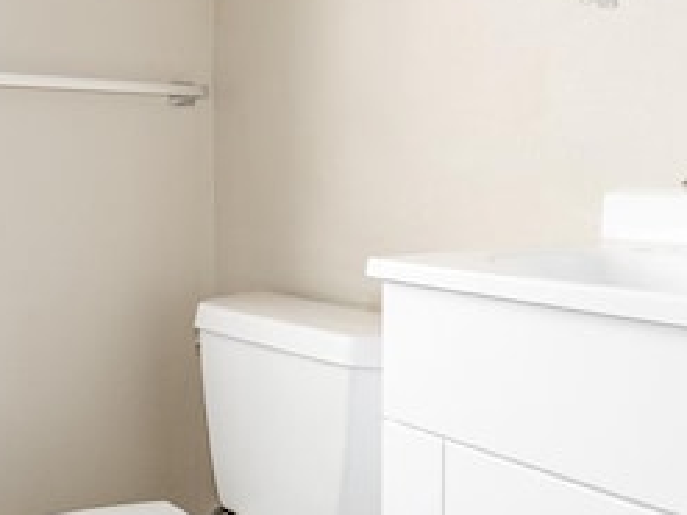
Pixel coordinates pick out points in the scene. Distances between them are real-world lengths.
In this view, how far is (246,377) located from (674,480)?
0.85 m

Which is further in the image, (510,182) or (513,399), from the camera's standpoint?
(510,182)

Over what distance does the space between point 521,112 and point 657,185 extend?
0.23 meters

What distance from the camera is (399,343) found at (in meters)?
1.07

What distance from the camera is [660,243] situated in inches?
49.7

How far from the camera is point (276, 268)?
1.84 meters

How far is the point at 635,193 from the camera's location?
1301mm

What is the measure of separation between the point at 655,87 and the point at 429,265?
47 centimetres

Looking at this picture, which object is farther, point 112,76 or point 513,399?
point 112,76

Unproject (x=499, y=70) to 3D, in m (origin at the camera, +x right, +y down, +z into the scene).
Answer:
(0.23, -0.29, 1.44)

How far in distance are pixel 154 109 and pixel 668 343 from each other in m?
1.32

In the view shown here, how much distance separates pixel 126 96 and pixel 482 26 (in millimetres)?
767

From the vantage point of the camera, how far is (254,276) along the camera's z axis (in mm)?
1901

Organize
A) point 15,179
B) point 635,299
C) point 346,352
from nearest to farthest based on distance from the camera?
point 635,299, point 346,352, point 15,179

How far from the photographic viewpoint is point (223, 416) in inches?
63.0

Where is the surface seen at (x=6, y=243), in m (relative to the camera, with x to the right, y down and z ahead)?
(-0.65, -0.03, 1.69)

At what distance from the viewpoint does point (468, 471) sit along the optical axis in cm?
99

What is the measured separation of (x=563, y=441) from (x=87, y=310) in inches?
46.0

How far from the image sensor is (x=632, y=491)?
847 mm

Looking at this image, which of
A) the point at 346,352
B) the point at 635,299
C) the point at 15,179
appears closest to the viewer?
the point at 635,299

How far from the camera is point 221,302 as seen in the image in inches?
64.7

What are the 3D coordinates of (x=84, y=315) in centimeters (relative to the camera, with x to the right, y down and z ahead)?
(-53, 12, 182)

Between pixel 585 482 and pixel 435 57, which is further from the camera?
pixel 435 57
